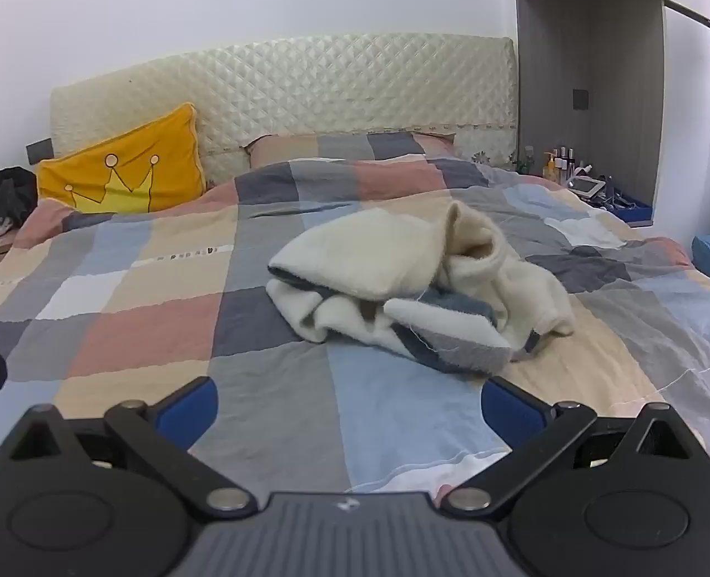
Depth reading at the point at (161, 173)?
115.9 cm

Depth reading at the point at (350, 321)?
48.8 cm

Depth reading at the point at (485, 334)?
39.8 cm

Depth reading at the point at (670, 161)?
114.3 cm

